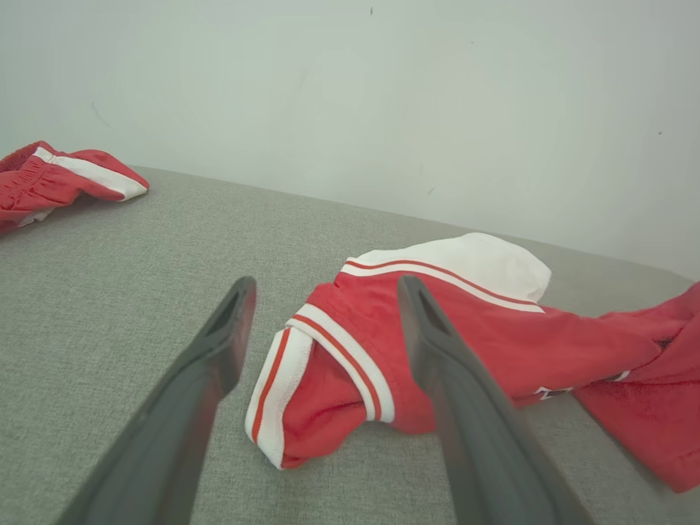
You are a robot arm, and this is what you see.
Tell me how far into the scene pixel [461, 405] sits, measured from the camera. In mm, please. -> Approximately 70 mm.
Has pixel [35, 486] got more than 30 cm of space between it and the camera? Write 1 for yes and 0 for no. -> 0
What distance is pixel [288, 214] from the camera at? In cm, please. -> It's about 40.8 cm away.
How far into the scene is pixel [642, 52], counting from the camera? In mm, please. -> It's 608 mm away.
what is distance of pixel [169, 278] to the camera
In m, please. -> The depth is 0.262 m.
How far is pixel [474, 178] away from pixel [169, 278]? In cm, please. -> About 58.7 cm.
